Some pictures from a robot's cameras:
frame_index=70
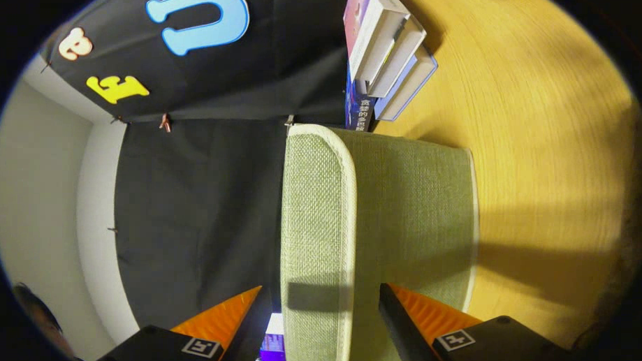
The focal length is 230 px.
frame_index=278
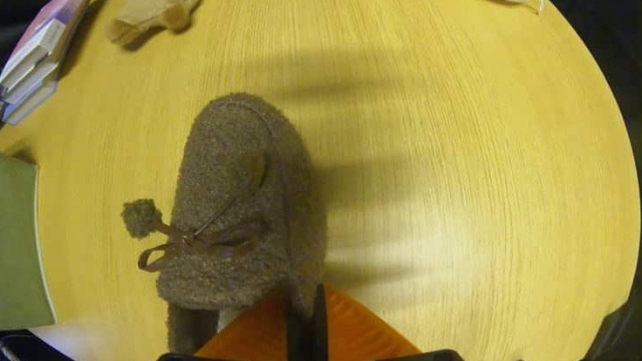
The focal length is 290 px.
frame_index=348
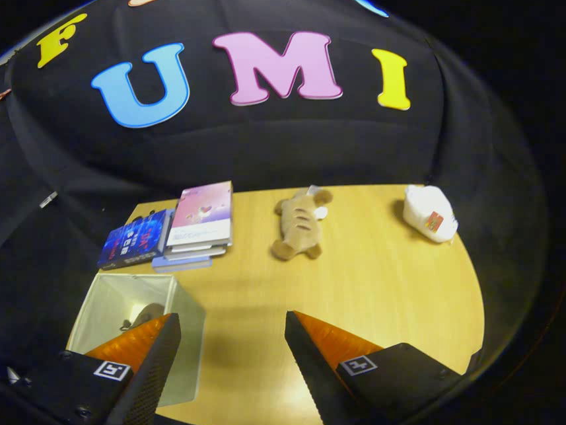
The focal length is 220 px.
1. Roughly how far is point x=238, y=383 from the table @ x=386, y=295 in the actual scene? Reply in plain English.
The vector from point x=238, y=383 to the table @ x=386, y=295 has a length of 14.4 in.
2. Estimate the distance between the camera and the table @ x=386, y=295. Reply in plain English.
The photo places the table @ x=386, y=295 at a depth of 15.9 in.
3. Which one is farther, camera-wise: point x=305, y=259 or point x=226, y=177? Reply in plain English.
Ranking point x=305, y=259 and point x=226, y=177 by depth, the farther comes out as point x=226, y=177.
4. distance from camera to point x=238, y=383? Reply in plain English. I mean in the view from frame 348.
The distance from the camera to point x=238, y=383 is 11.1 in.
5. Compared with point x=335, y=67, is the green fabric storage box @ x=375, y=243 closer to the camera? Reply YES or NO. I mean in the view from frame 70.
YES.
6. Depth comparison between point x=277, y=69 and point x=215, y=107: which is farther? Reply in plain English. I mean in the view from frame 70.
From the camera's viewpoint, the farther of point x=277, y=69 and point x=215, y=107 is point x=215, y=107.
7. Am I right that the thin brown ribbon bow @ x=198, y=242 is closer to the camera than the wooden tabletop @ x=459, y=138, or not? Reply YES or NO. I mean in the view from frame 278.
YES.
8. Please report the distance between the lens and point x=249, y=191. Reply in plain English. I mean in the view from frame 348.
Point x=249, y=191 is at a depth of 32.1 in.
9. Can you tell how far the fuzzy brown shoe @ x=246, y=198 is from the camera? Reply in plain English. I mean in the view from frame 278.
Looking through the camera, the fuzzy brown shoe @ x=246, y=198 is about 5.7 in away.
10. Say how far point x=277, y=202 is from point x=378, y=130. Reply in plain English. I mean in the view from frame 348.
The distance of point x=277, y=202 from point x=378, y=130 is about 19.0 in.
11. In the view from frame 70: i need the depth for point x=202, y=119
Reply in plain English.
Point x=202, y=119 lies at roughly 44.5 in from the camera.
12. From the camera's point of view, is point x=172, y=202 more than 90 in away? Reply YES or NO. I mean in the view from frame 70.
NO.
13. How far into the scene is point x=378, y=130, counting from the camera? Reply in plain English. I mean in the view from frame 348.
The range from the camera to point x=378, y=130 is 26.7 in.
